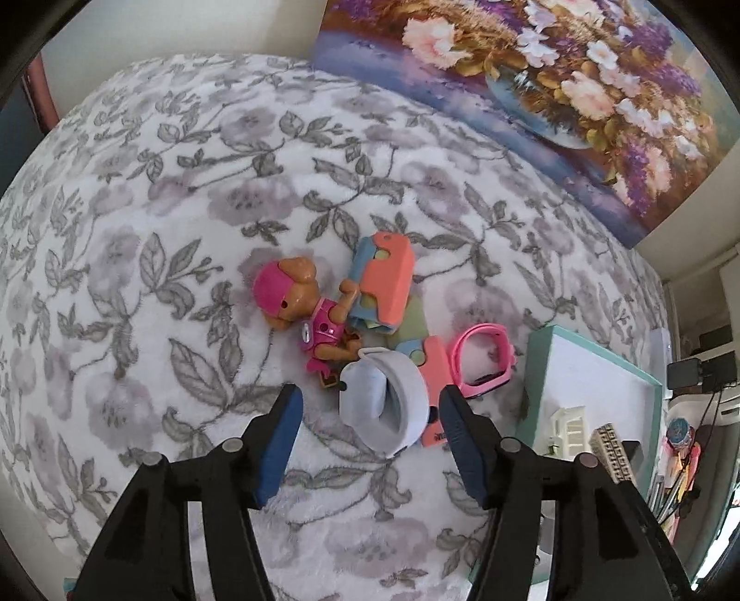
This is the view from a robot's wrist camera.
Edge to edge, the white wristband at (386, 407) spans 6 centimetres.
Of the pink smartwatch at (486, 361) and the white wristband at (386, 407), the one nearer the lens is the white wristband.
